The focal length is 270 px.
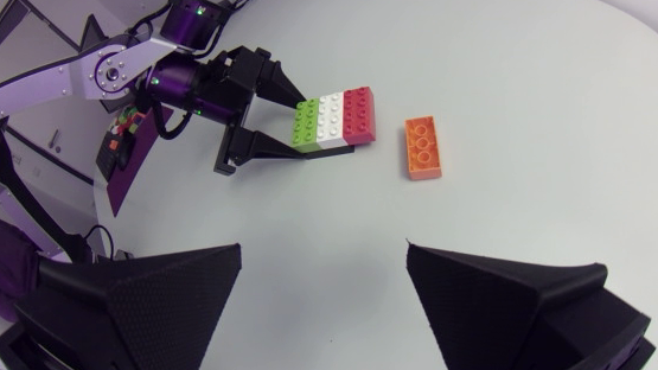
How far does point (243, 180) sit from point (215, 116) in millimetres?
133

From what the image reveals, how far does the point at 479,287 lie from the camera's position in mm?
63

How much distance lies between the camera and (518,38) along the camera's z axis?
0.885ft

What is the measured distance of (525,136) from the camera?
8.89 inches

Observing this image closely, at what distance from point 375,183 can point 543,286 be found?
244mm

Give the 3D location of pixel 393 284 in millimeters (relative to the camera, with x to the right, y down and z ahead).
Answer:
(59, 92, 233)

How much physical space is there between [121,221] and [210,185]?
0.39 metres

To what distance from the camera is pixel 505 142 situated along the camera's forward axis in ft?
0.77

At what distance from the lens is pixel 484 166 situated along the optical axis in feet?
0.78

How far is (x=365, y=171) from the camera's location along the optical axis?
29.5 centimetres

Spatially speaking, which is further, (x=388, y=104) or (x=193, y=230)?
(x=193, y=230)

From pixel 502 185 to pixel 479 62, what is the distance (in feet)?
0.57

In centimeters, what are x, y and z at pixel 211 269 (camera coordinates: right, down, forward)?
(-4.0, 2.9, 8.2)

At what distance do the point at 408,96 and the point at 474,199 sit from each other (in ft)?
0.50

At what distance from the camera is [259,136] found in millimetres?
273

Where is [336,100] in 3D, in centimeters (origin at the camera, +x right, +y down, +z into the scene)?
(0.8, -9.9, 30.6)

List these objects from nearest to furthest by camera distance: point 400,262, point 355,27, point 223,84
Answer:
point 223,84 < point 400,262 < point 355,27

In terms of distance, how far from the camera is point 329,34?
1.457 feet

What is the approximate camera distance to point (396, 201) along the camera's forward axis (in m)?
0.27

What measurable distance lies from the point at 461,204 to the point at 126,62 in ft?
1.16

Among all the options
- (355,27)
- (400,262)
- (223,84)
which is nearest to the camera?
(223,84)

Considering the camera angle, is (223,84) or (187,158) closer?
(223,84)

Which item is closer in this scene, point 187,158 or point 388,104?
point 388,104
